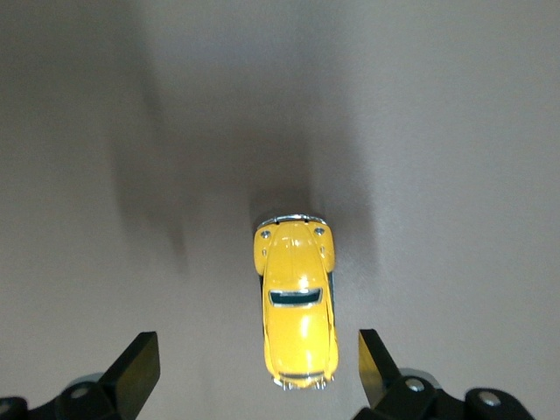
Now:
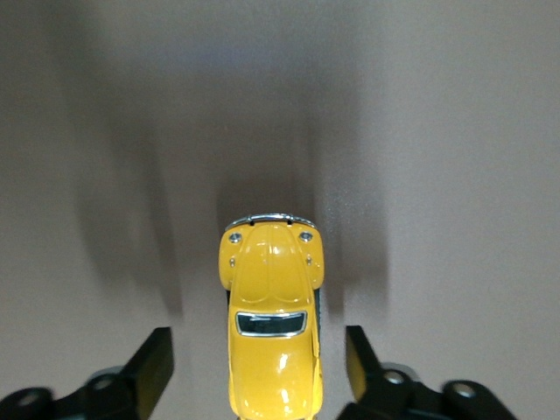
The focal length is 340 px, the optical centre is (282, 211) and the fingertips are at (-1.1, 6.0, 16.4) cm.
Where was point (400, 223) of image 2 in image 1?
[387, 212]
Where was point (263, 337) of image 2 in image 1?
[290, 307]
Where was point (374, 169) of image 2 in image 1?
[366, 168]
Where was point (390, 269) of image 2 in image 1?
[380, 249]
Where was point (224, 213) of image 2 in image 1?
[248, 208]
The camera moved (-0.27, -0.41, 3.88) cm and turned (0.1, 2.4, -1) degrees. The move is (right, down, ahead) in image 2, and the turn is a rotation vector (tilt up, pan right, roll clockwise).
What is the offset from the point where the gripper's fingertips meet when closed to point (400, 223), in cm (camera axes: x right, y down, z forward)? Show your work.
Same point in image 1: (387, 212)
Lens distortion: small
Corrected for the turn = (387, 212) rotated by (-0.1, -2.4, 1) degrees = (372, 214)
Parallax in x = 372 − 400 = -28 px
Pixels from centre = 372 − 282 = 90 px
Depth = (focal length × move right − pixels from centre × move ahead) ÷ parallax = (340 × (-0.27) − 90 × 3.88) ÷ (-28) = (-91.8 − 349.2) ÷ (-28) = -441 ÷ (-28) = 15.8 cm
Right of the camera = (x − centre x) × depth ÷ focal length = (400 − 282) × 15.8 ÷ 340 = 5.5 cm
Down from the camera = (y − centre y) × depth ÷ focal length = (223 − 211) × 15.8 ÷ 340 = 0.6 cm
Offset = (right, down, depth) − fingertips = (5.5, 0.6, 15.8) − (-1.1, 6.0, 16.4) = (6.6, -5.4, -0.6) cm
Would the fingertips close on that exact spot? no
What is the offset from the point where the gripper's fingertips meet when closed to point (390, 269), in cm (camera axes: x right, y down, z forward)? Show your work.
Same point in image 1: (380, 249)
Lens distortion: small
Corrected for the turn = (380, 249) rotated by (-0.1, -2.4, 1) degrees = (364, 251)
Parallax in x = 364 − 390 = -26 px
Pixels from centre = 364 − 282 = 82 px
Depth = (focal length × move right − pixels from centre × move ahead) ÷ parallax = (340 × (-0.27) − 82 × 3.88) ÷ (-26) = (-91.8 − 318.16) ÷ (-26) = -409.96 ÷ (-26) = 15.8 cm
Right of the camera = (x − centre x) × depth ÷ focal length = (390 − 282) × 15.8 ÷ 340 = 5.0 cm
Down from the camera = (y − centre y) × depth ÷ focal length = (269 − 211) × 15.8 ÷ 340 = 2.7 cm
Offset = (right, down, depth) − fingertips = (5.0, 2.7, 15.8) − (-1.1, 6.0, 16.4) = (6.1, -3.3, -0.6) cm
Would the fingertips close on that exact spot? no
